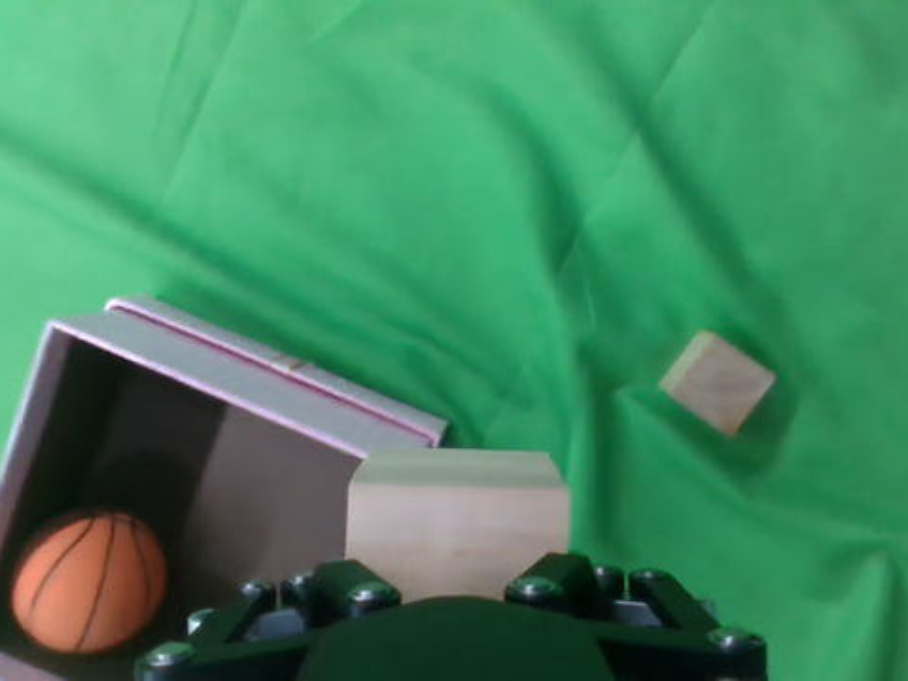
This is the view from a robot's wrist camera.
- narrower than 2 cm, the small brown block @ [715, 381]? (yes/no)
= No.
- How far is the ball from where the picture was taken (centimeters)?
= 34.1
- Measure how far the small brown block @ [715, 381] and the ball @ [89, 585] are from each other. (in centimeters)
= 26.4
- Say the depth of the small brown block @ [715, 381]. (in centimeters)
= 34.8
